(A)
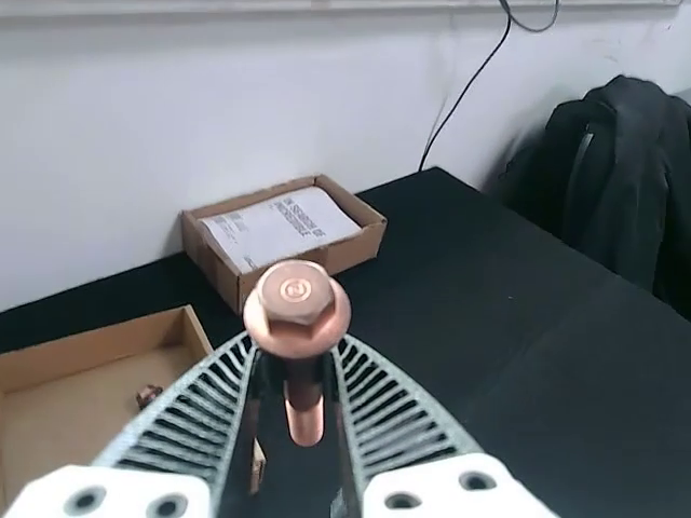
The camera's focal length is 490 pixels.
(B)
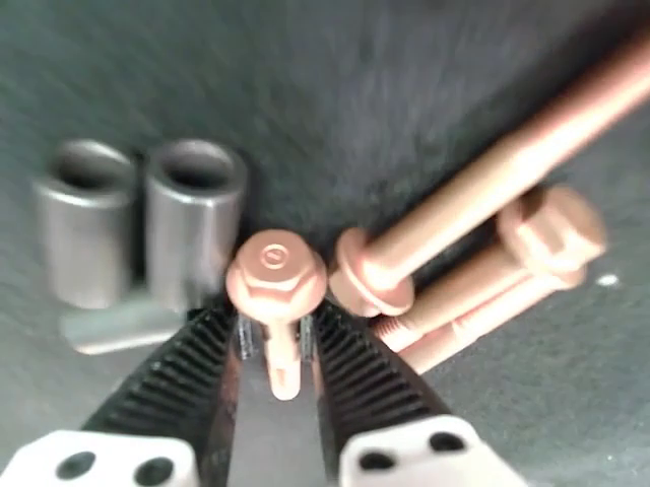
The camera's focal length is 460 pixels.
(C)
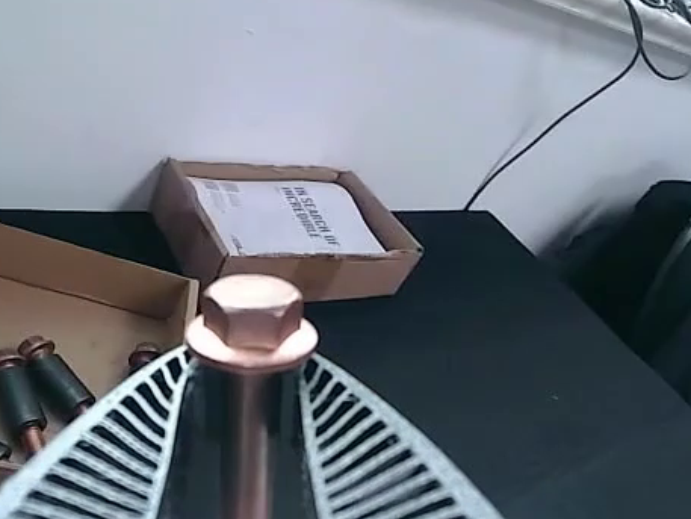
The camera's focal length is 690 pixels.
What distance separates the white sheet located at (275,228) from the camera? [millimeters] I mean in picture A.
534
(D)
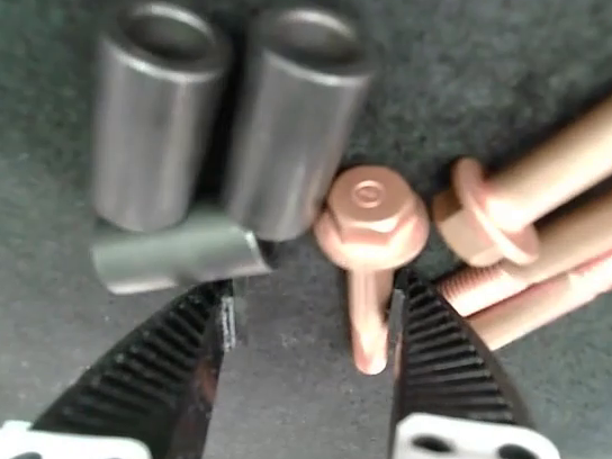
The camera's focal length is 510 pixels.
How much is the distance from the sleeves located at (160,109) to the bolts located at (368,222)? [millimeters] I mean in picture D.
40
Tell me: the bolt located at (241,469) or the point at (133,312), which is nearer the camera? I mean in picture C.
bolt located at (241,469)
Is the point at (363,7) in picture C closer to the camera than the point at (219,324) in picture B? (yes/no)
No.
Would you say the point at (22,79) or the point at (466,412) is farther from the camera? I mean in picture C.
point at (466,412)
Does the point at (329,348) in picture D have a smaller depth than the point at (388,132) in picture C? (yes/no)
Yes.
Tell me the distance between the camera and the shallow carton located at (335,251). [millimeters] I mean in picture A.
538
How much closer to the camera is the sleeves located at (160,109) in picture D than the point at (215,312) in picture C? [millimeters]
46
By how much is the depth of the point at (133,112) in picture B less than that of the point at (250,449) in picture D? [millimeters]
135
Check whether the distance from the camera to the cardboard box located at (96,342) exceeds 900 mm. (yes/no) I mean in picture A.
No.
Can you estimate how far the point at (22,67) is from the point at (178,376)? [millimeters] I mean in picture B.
69
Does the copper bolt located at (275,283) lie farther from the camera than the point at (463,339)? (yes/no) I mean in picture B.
No.
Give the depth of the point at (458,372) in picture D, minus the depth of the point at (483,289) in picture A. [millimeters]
-497
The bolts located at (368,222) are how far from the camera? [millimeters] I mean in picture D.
90
